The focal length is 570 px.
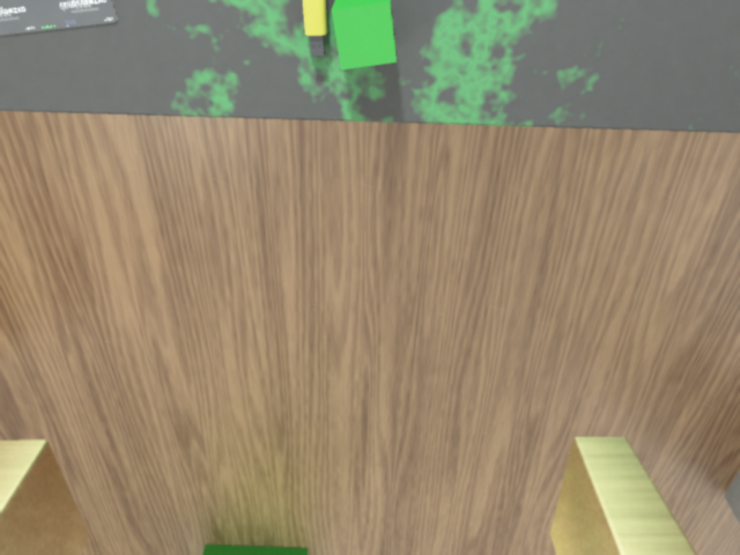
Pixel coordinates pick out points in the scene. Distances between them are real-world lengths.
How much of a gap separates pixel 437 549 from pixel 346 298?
1.004 meters

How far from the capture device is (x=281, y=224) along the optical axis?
3.680 feet

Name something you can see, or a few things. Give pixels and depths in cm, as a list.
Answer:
- plug (316, 24): 33.7 cm
- cube (364, 32): 32.0 cm

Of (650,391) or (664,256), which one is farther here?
(650,391)

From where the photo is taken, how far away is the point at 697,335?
1260 millimetres

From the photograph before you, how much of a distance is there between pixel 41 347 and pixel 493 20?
1.323 metres

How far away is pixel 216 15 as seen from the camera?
346mm

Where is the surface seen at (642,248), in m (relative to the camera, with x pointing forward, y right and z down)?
(1.134, 0.538, -0.058)

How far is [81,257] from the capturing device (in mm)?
1176

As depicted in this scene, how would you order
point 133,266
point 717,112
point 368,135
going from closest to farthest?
1. point 717,112
2. point 368,135
3. point 133,266

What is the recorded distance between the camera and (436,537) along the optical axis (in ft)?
5.692

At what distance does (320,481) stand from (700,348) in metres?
1.012

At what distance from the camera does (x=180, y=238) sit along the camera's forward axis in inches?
45.08

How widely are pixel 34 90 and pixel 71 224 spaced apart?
843 mm

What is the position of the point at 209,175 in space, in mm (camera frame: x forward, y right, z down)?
(1064, -297, -190)

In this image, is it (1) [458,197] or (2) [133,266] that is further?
(2) [133,266]

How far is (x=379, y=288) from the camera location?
1205 mm

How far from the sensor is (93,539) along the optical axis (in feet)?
5.852
